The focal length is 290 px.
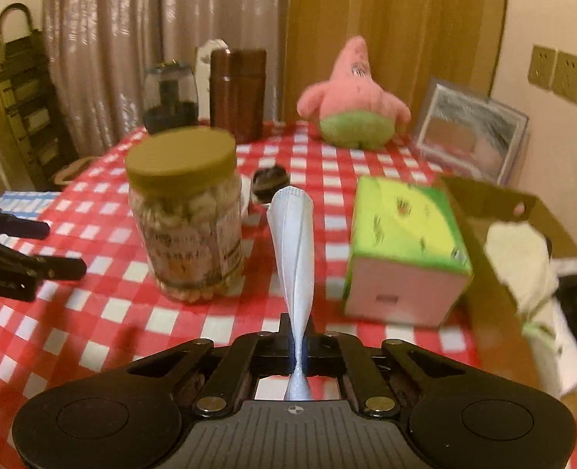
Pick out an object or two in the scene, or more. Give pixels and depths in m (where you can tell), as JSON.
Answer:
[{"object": "cardboard box", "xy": [483, 281], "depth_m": 0.222}, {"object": "pale blue face mask", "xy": [292, 240]}, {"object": "white towel", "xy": [523, 255], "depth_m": 0.207}, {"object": "green tissue box", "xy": [408, 248], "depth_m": 0.201}]

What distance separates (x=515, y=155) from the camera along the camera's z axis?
41.2cm

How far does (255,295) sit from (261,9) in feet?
4.82

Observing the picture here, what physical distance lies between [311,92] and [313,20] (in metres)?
0.20

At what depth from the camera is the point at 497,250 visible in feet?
0.77

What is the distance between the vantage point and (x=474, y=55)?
0.48m

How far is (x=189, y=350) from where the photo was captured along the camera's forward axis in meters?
0.09

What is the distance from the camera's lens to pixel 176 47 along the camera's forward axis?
1.26m

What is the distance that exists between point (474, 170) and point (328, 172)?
11.98 inches

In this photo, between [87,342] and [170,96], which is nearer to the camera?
[87,342]

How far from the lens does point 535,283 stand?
184mm

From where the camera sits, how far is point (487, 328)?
0.674ft

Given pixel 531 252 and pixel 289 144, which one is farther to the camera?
pixel 289 144

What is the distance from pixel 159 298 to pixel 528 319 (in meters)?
0.35

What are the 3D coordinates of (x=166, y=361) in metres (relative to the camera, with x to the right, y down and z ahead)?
(-0.039, 0.039, 0.078)

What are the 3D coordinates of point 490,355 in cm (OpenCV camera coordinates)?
(17.9, 10.4, 19.2)

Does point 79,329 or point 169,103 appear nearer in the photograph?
point 79,329

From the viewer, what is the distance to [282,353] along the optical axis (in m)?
0.10
